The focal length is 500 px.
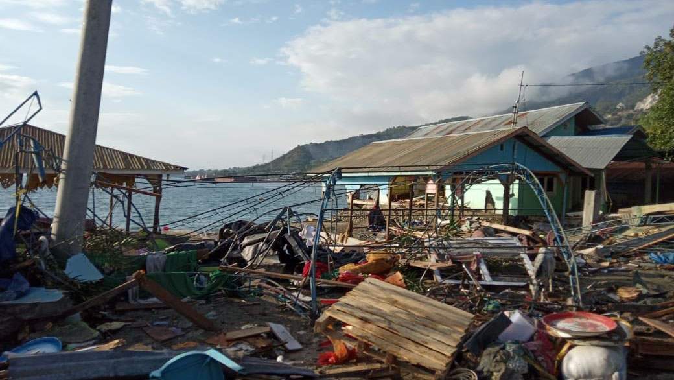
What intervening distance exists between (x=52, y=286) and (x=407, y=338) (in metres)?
5.81

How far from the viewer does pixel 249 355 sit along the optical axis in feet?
21.9

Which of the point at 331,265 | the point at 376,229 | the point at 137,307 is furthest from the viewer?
the point at 376,229

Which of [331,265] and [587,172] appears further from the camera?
[587,172]

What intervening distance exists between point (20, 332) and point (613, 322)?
26.3 ft

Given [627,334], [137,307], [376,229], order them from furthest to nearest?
[376,229] > [137,307] > [627,334]

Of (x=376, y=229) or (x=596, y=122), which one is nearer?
(x=376, y=229)

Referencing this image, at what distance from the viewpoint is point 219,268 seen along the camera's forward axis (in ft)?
32.5

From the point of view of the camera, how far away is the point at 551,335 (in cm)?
638

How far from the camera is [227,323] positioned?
8133mm

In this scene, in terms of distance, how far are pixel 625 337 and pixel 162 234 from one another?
14750 mm

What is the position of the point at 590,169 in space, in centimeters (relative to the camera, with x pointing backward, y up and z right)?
(-2331, 96, 1190)

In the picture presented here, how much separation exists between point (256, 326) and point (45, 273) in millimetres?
3568

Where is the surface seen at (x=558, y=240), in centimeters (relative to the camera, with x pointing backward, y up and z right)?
(-966, -99, 432)

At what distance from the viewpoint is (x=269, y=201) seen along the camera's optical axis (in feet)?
45.1

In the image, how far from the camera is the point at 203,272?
994 centimetres

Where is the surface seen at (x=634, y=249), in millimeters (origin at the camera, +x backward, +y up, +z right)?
(-13859, -1658, 8326)

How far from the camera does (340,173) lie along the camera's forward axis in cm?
973

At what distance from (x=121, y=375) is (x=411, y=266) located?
7.22 m

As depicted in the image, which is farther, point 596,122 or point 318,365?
point 596,122

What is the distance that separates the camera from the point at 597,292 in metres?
9.98

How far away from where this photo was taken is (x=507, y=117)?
3059cm

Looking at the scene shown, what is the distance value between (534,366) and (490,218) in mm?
13247
